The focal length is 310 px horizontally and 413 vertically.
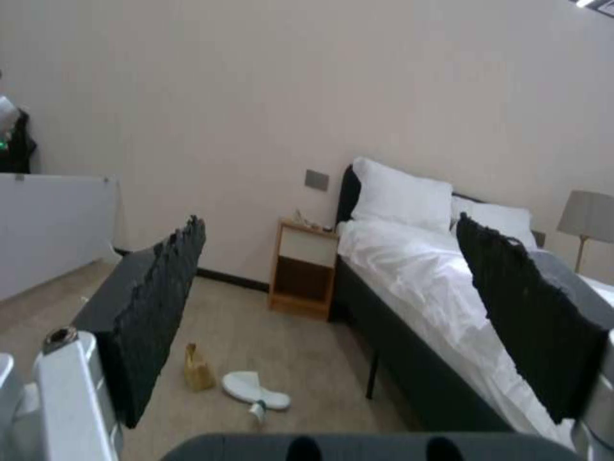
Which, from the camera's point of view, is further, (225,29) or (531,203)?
(531,203)

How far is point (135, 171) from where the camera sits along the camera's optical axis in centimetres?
214.1

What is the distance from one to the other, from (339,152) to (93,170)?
171.8 centimetres

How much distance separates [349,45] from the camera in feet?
7.33

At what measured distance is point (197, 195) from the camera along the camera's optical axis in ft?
7.25

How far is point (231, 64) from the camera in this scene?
7.100 ft

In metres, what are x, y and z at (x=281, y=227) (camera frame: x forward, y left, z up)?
(2.006, 0.171, 0.013)

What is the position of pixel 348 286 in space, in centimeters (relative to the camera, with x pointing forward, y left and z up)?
(181.2, -23.6, -24.6)

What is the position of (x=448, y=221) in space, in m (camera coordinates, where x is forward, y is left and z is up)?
(2.187, -0.990, 0.044)

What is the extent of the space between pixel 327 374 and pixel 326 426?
34.7 cm

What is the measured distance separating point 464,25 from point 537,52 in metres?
0.62

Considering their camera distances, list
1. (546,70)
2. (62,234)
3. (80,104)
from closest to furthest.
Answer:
(62,234)
(80,104)
(546,70)

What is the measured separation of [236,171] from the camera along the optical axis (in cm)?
223.6

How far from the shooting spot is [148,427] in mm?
915

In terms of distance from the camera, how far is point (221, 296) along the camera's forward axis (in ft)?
6.60

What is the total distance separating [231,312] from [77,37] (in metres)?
1.70

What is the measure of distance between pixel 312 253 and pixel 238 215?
611 mm

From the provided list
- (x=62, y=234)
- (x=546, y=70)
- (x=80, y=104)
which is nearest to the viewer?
(x=62, y=234)

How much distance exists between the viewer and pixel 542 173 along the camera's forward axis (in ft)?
8.30

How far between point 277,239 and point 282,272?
216 millimetres

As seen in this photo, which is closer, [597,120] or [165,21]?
[165,21]

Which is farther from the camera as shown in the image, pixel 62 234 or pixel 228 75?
pixel 228 75

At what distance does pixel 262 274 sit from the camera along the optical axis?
2.31m
